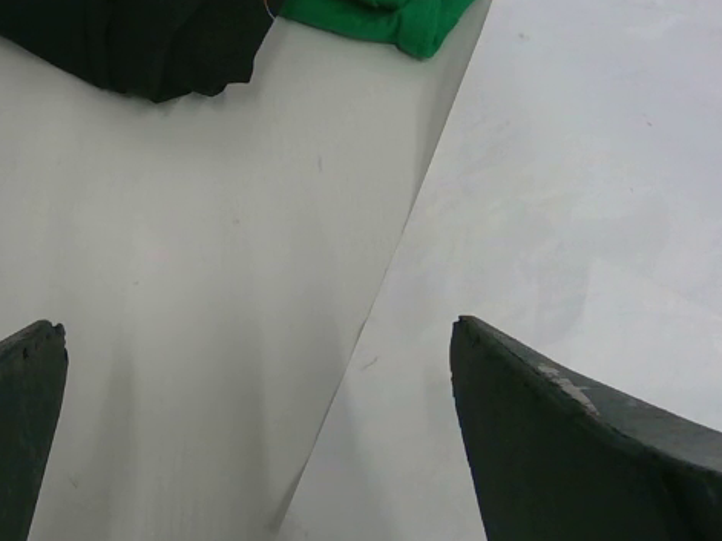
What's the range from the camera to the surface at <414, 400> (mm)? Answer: 202 millimeters.
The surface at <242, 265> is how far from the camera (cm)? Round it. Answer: 21 centimeters.
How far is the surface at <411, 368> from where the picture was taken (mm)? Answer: 206 millimeters.
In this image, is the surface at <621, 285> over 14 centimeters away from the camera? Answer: Yes.
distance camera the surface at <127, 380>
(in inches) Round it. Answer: 7 inches.
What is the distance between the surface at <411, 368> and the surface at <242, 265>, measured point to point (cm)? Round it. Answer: 6 centimeters.
